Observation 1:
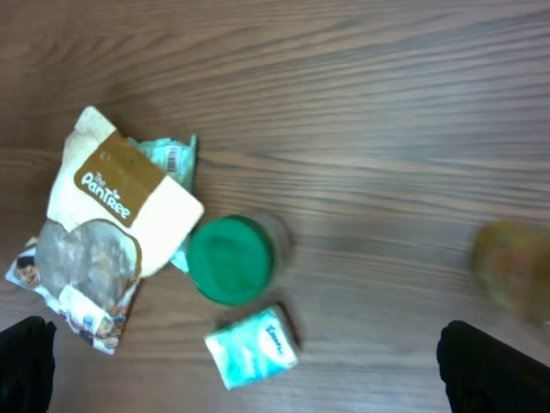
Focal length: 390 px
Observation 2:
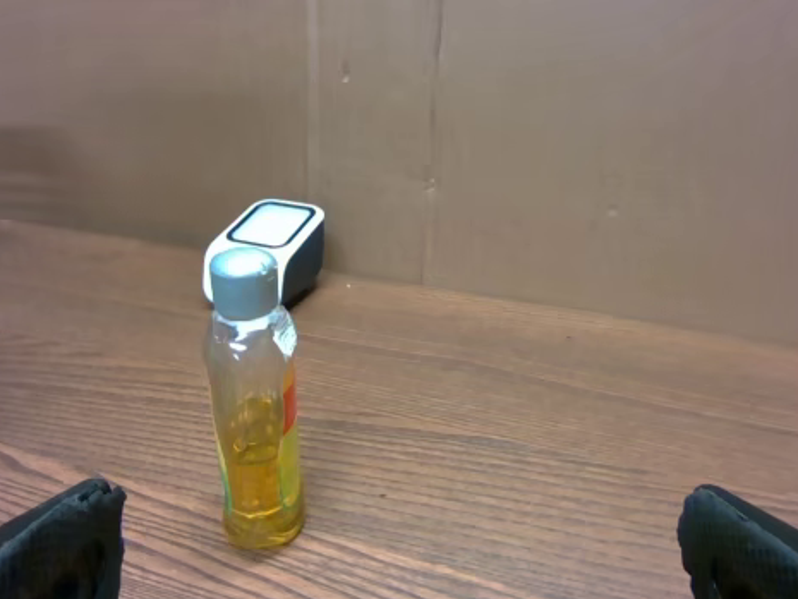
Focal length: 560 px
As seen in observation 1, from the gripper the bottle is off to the right.
